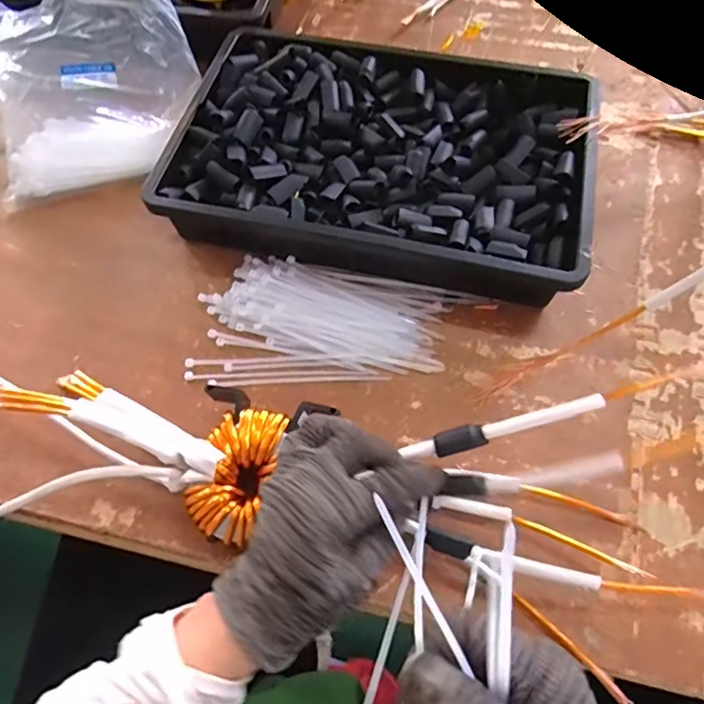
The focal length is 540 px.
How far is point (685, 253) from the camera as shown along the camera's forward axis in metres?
0.491

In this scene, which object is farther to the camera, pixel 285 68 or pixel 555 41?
pixel 555 41

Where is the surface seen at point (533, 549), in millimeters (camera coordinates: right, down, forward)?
(129, 141, 387)

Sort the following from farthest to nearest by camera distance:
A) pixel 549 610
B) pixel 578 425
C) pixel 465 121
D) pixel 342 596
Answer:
pixel 465 121 > pixel 578 425 > pixel 549 610 > pixel 342 596

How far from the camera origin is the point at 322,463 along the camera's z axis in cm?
29.9

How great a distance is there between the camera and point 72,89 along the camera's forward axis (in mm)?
545

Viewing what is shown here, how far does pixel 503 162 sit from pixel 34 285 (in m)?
0.439

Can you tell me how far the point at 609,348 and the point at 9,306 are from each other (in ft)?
1.706

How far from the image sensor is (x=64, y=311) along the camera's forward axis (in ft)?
1.591

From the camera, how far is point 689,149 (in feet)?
1.812

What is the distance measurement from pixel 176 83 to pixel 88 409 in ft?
1.282

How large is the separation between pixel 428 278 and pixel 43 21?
1.570 ft

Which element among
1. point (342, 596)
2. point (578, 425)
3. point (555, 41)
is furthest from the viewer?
point (555, 41)

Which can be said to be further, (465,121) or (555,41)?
(555,41)

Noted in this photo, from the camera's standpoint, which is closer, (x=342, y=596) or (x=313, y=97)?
(x=342, y=596)

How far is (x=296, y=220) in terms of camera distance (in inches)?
17.76

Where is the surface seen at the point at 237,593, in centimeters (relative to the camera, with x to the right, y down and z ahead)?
(-6.1, 12.8, 28.9)

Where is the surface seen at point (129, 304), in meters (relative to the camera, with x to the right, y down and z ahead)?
(-0.199, -0.042, 0.487)

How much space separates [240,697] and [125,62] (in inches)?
22.70

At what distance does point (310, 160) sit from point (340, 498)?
0.334 metres

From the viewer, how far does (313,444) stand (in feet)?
1.031

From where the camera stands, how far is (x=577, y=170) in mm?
466

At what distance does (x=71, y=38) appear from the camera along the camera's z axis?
1.826 ft
